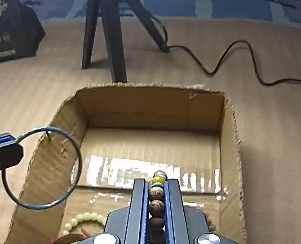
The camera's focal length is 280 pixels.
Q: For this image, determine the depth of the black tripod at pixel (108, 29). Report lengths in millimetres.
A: Roughly 299 millimetres.
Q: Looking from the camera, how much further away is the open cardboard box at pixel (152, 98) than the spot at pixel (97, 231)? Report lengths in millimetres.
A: The open cardboard box at pixel (152, 98) is farther by 40 millimetres.
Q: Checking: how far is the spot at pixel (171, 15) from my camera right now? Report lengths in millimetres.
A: Roughly 497 millimetres.
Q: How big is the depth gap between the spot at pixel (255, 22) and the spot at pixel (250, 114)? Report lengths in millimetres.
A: Around 125 millimetres, I think.
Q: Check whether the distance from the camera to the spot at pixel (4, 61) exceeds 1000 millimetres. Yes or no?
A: no
